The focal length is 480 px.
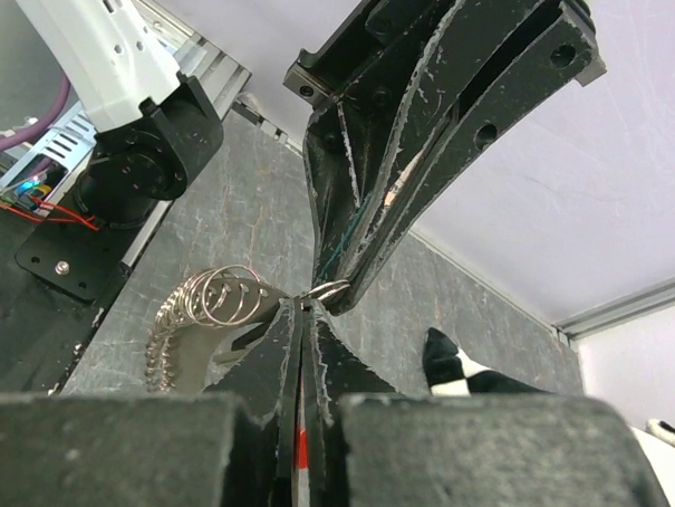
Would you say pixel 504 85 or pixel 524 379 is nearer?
pixel 504 85

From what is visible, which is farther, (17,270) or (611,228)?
(611,228)

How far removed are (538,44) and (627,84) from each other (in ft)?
1.742

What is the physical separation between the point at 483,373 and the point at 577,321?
419mm

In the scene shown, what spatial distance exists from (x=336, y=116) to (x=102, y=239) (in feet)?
0.981

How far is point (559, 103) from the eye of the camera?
617 mm

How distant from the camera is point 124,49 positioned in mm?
306

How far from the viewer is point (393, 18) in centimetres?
16.8

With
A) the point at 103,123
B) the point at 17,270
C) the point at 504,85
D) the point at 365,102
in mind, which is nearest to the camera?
the point at 504,85

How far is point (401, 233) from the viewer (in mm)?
168

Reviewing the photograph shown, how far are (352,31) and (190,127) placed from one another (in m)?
0.200

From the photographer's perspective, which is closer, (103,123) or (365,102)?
(365,102)

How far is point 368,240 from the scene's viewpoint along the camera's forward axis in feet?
0.536

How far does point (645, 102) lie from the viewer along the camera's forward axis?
599 millimetres

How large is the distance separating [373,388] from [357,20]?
0.491 ft

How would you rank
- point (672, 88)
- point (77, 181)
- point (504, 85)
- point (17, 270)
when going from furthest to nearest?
point (672, 88) → point (77, 181) → point (17, 270) → point (504, 85)

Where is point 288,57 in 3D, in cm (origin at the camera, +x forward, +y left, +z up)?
(63.4, 6.6, 25.9)

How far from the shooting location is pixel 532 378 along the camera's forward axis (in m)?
0.734

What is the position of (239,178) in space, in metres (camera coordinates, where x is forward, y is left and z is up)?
(0.558, 0.115, 0.088)

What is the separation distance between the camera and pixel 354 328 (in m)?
0.559

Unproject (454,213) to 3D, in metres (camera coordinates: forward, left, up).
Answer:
(0.777, -0.184, 0.063)

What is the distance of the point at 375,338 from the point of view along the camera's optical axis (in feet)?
1.872

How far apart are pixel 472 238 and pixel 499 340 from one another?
17.3 cm
